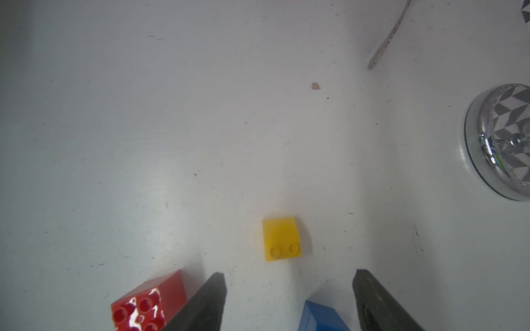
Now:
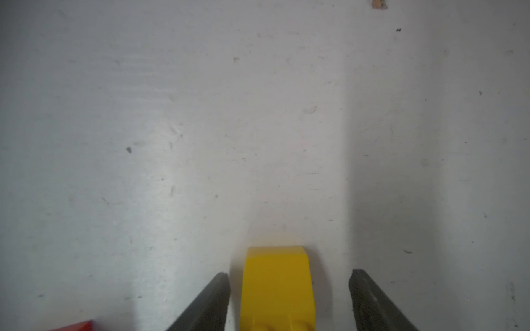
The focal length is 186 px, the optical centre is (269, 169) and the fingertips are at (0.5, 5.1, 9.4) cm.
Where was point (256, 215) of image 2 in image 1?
[264, 202]
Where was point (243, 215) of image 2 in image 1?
[257, 202]
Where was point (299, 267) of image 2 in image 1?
[290, 222]
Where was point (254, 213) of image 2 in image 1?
[263, 200]
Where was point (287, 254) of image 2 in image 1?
[283, 218]
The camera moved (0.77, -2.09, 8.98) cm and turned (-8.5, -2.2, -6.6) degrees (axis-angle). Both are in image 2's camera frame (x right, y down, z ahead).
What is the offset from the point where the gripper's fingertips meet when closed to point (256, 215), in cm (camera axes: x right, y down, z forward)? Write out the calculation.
In image 1: (264, 202)
Lens distortion: small
Without the rotation = (264, 202) rotated by (8.5, 2.2, 6.6) degrees = (269, 174)
Parallax in y = 174 - 215 = -41 px
Pixels from centre = 174 - 169 = 5 px
Depth = (focal length * move down - pixels from centre * move ahead) / parallax = (186 * (-2.09) - 5 * 8.98) / (-41) = (-388.74 - 44.9) / (-41) = -433.64 / (-41) = 10.6 cm
Right of the camera = (x - centre x) * depth / focal length = (256 - 269) * 10.6 / 186 = -0.7 cm
Down from the camera = (y - centre y) * depth / focal length = (215 - 169) * 10.6 / 186 = 2.6 cm
Offset = (right, down, depth) - fingertips = (-0.7, 2.6, 10.6) - (0.5, 5.1, 9.4) = (-1.2, -2.5, 1.2) cm
Between the fingers? no
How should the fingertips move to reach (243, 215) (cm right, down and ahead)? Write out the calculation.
In image 1: (257, 202)
Lens distortion: small
Without the rotation = (257, 202) rotated by (8.5, 2.2, 6.6) degrees = (262, 173)
Parallax in y = 173 - 215 = -42 px
Pixels from centre = 173 - 169 = 4 px
Depth = (focal length * move down - pixels from centre * move ahead) / parallax = (186 * (-2.09) - 4 * 8.98) / (-42) = (-388.74 - 35.92) / (-42) = -424.66 / (-42) = 10.1 cm
Right of the camera = (x - centre x) * depth / focal length = (243 - 269) * 10.1 / 186 = -1.4 cm
Down from the camera = (y - centre y) * depth / focal length = (215 - 169) * 10.1 / 186 = 2.5 cm
Offset = (right, down, depth) - fingertips = (-1.4, 2.5, 10.1) - (0.5, 5.1, 9.4) = (-1.9, -2.6, 0.7) cm
Between the fingers? no
